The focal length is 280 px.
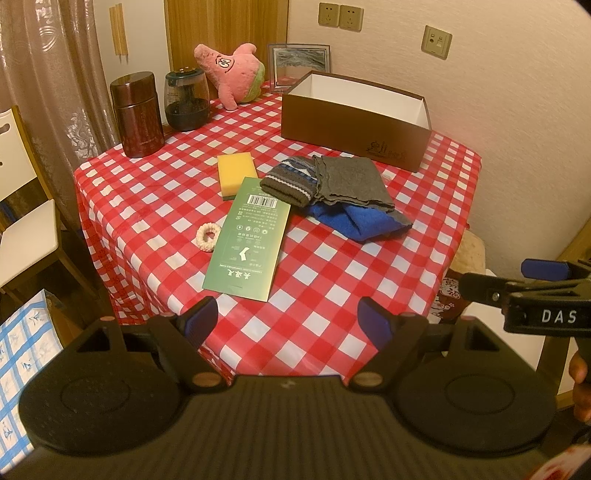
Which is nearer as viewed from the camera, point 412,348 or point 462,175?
point 412,348

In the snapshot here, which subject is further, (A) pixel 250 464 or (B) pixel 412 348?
(B) pixel 412 348

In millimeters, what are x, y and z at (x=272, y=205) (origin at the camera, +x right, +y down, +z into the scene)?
(-25, -47, 442)

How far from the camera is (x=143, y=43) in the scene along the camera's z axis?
63.3 cm

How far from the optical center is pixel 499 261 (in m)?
0.813

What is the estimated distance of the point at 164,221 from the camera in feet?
1.452

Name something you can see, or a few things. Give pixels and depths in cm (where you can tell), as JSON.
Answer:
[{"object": "grey cloth", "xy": [351, 181], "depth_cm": 47.2}, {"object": "dark glass jar", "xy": [187, 100]}, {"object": "pink starfish plush", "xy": [232, 71], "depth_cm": 67.4}, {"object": "open brown box", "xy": [354, 119], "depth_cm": 54.0}, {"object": "blue cloth", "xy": [354, 222], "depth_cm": 42.2}, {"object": "green sock package", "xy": [247, 235], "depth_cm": 40.2}]

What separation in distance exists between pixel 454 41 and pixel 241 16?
25.82 inches

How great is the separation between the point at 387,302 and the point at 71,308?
4.647 ft

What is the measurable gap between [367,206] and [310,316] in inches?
8.25

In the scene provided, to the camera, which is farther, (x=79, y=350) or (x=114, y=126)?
(x=114, y=126)

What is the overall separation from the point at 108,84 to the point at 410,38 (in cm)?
134.9

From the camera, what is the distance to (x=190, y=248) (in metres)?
0.409

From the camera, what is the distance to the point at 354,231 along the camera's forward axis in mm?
433

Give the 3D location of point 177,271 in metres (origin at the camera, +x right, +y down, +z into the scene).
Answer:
(-0.161, 0.055, 0.376)

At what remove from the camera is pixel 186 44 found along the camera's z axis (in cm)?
59.8

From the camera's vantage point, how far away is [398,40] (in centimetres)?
64.2

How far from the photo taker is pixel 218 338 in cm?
31.8
